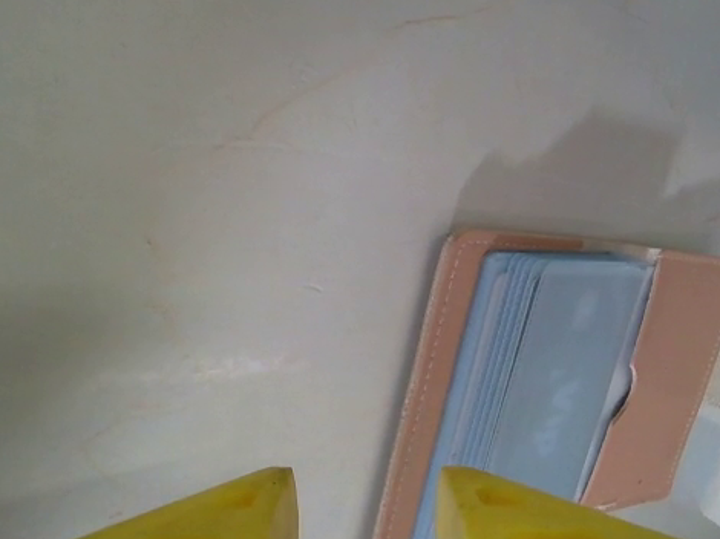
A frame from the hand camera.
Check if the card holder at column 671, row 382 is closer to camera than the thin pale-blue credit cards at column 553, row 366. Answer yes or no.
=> No.
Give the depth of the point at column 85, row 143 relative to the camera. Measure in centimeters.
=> 9.2 centimeters.
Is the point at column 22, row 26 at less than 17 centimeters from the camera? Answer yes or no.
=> Yes.
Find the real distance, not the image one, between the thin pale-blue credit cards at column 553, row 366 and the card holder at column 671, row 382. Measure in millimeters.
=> 88 millimeters.
